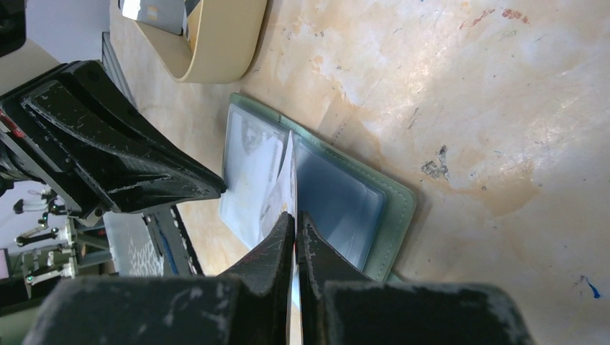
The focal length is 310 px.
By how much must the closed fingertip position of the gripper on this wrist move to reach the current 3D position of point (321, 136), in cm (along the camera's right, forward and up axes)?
(1.3, 2.0, 4.1)

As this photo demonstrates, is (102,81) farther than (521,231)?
Yes

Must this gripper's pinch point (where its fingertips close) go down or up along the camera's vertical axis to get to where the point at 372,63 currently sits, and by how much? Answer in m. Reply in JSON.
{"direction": "up", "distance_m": 0.070}

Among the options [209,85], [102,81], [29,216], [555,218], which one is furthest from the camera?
[29,216]

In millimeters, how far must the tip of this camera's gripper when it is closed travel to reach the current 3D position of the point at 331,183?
24

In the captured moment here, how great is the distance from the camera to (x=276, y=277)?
0.242 feet

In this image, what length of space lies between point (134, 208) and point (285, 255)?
18.2cm

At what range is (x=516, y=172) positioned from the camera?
0.326 feet

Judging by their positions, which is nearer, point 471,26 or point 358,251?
point 471,26

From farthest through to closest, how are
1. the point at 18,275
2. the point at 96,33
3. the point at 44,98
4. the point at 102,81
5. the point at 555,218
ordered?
the point at 18,275
the point at 96,33
the point at 102,81
the point at 44,98
the point at 555,218

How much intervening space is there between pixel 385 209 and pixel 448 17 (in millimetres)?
78

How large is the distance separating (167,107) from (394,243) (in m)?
0.33

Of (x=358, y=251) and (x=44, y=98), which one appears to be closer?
(x=358, y=251)

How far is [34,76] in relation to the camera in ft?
0.63

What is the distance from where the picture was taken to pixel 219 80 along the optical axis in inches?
8.29

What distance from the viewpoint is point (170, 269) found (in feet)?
1.35

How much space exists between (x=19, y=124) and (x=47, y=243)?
11.325ft

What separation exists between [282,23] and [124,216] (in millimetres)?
622

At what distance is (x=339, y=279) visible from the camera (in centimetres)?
7.4

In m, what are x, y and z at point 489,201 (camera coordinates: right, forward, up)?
(0.064, 0.107, -0.009)

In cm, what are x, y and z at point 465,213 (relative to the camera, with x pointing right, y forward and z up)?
(5.9, 11.3, -1.4)

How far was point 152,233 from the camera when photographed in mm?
466

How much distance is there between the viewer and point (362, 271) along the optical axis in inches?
5.75

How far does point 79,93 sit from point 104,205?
0.08m

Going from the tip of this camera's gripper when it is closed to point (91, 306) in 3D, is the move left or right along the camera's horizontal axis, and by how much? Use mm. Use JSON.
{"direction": "left", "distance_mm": 18}

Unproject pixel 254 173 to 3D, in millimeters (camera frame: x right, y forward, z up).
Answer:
(-33, 200, 1)

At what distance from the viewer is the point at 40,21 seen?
1.919ft
